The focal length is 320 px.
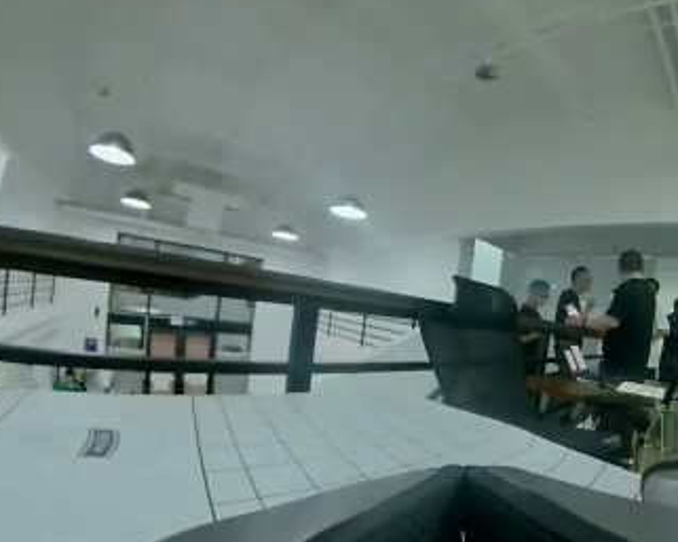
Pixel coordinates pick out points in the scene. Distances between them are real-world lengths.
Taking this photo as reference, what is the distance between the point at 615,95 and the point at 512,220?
6.005ft

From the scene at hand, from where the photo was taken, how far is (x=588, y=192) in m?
2.574

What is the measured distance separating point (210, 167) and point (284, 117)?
82.47 inches

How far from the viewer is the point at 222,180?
19.468 feet

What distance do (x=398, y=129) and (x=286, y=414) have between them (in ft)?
14.138

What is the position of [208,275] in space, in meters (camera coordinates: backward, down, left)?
(-0.735, 0.006, 0.288)

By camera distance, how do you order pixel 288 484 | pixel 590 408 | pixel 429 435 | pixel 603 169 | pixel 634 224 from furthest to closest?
pixel 603 169, pixel 634 224, pixel 590 408, pixel 429 435, pixel 288 484

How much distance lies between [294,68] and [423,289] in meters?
3.326

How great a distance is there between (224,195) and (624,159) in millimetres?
6020

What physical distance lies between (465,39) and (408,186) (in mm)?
2488

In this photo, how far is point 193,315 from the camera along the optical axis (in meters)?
6.444

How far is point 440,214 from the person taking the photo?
167.37 inches

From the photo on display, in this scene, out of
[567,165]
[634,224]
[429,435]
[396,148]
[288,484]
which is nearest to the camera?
[288,484]

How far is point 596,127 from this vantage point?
2554 millimetres

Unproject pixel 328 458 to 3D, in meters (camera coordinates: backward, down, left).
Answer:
(-0.408, 0.254, 0.028)

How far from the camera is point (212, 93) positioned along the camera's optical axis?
159.49 inches

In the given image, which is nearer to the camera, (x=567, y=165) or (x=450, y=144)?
(x=567, y=165)

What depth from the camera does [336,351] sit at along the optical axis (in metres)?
5.878

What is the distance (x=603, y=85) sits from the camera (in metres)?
2.281

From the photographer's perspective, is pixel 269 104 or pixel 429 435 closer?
pixel 429 435

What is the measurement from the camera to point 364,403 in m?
0.672

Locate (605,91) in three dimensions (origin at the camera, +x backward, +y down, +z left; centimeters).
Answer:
(-233.8, -202.2, -252.7)

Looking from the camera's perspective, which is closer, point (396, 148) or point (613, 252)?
point (613, 252)
